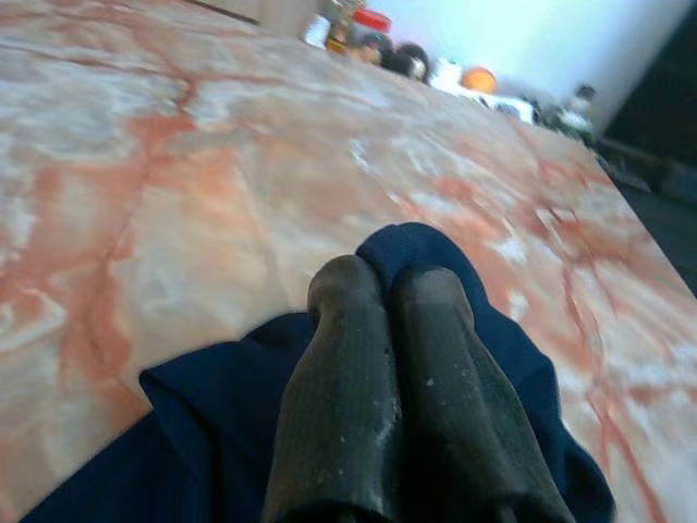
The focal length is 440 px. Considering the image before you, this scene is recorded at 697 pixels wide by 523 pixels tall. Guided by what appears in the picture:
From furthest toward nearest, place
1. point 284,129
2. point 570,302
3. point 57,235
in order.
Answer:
point 284,129 → point 570,302 → point 57,235

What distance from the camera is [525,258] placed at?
1.176 ft

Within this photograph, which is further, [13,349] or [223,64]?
[223,64]

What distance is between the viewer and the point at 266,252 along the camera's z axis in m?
0.269

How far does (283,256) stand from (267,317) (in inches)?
2.08

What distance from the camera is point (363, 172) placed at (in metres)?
0.388

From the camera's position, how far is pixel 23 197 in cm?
24.5

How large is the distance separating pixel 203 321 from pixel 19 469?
3.47 inches

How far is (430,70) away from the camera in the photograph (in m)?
1.177

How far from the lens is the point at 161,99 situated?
38.4 centimetres

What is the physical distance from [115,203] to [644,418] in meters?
0.336

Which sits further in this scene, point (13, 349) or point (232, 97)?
point (232, 97)

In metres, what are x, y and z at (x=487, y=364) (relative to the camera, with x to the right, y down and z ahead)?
(0.020, 0.015, 0.068)

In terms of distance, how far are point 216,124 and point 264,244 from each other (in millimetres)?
163

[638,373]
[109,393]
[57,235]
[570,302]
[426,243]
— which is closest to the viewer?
[426,243]

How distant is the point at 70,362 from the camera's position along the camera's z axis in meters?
0.181

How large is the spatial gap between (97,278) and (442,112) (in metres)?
0.502

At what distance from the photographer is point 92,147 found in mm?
301

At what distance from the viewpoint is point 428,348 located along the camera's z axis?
7.0 centimetres

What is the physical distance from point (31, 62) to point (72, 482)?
1.227 ft

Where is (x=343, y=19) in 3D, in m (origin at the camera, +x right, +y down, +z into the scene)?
(-0.027, -0.608, 1.075)

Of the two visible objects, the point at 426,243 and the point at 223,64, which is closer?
the point at 426,243

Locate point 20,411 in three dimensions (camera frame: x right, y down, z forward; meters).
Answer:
(-0.123, 0.053, 0.162)
